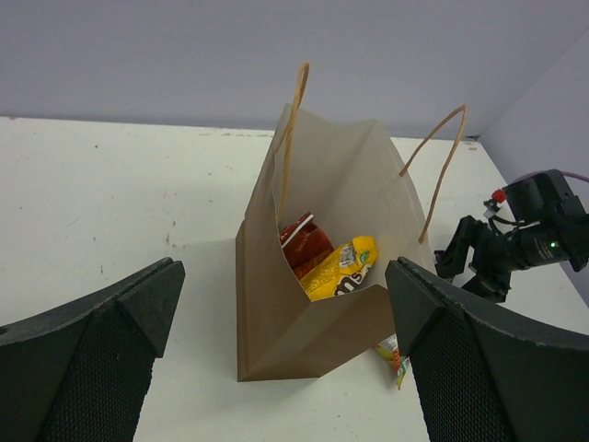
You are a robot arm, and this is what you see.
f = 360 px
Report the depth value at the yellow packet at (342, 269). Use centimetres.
37.5
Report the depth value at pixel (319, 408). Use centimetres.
46.2
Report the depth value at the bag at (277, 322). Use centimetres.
30.3
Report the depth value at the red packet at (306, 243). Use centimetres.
37.6
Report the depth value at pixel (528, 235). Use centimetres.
48.6
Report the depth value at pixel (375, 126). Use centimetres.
38.2
